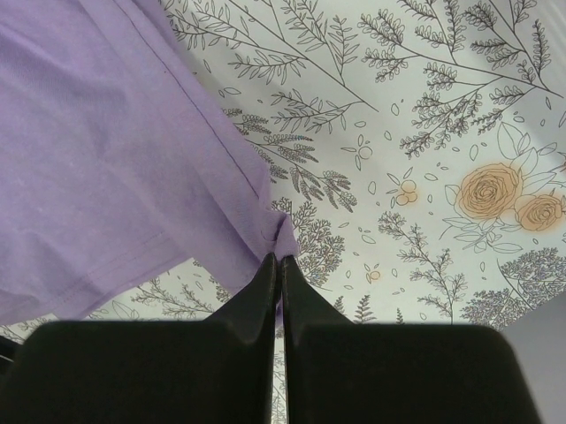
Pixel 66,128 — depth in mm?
206
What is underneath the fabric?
A white surface with a floral print.
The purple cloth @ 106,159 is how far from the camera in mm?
211
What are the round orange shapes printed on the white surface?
Flowers.
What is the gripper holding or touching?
The gripper is pinching a corner of the purple fabric.
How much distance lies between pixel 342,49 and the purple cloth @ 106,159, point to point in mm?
152
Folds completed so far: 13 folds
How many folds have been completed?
13 folds have been completed so far.
